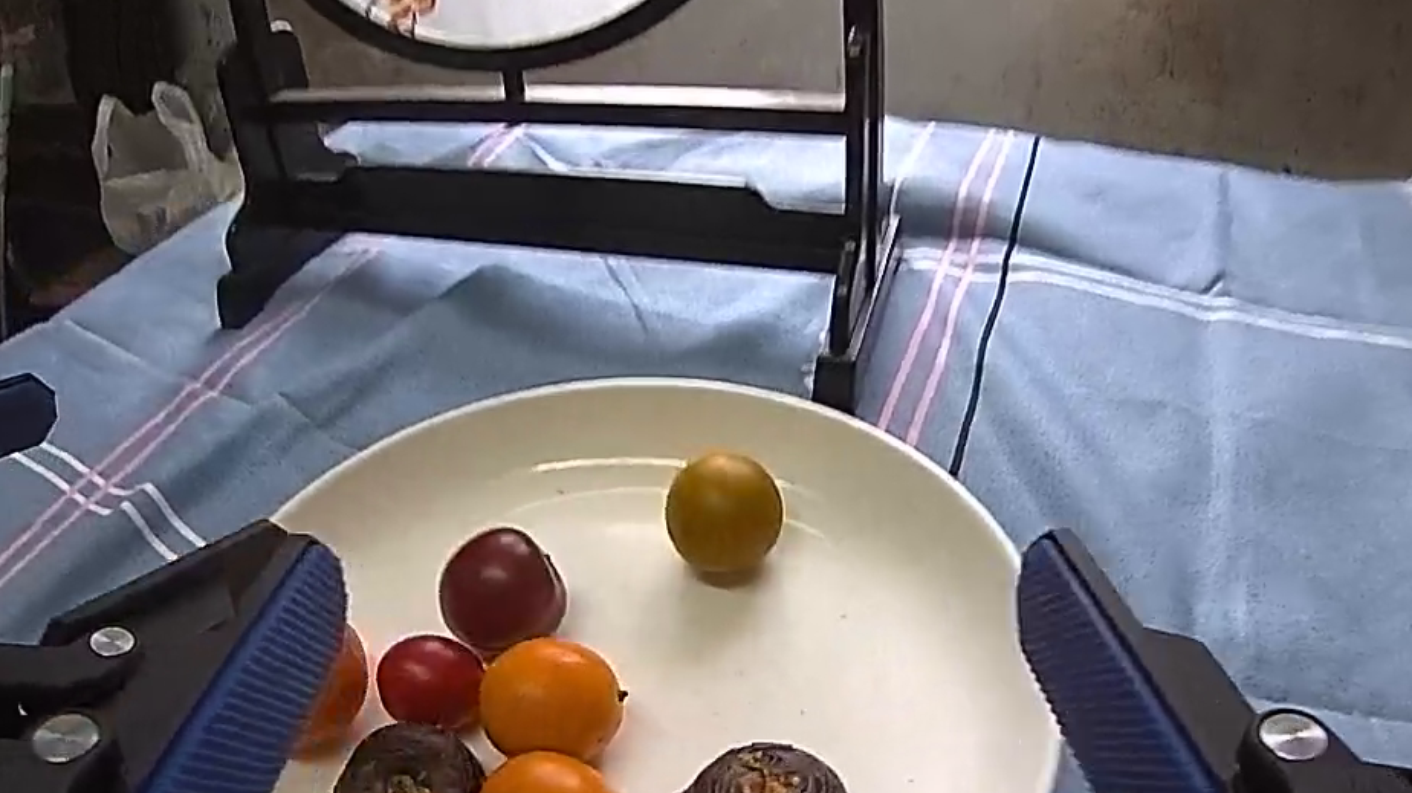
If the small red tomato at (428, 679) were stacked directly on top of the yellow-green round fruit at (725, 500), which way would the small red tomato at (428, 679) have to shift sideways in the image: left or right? right
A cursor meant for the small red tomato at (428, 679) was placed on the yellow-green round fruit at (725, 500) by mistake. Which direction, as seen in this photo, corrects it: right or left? left
